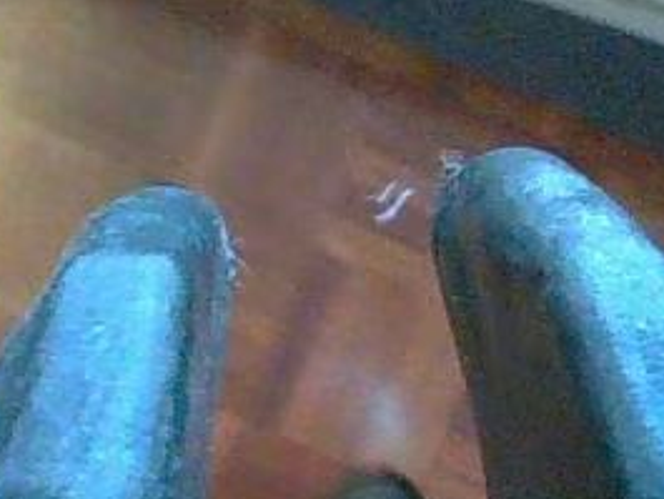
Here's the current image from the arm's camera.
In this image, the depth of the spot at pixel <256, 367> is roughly 68.7 centimeters.
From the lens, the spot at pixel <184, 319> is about 6.8 centimeters away.
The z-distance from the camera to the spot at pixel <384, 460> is 68.0 centimeters.
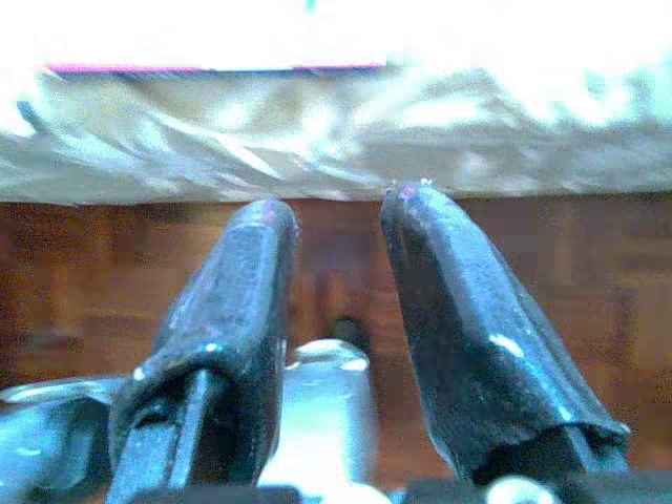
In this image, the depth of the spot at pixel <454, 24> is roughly 25.7 centimeters.
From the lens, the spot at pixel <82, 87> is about 28.2 centimeters away.
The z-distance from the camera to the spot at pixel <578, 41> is 26.2 centimeters.
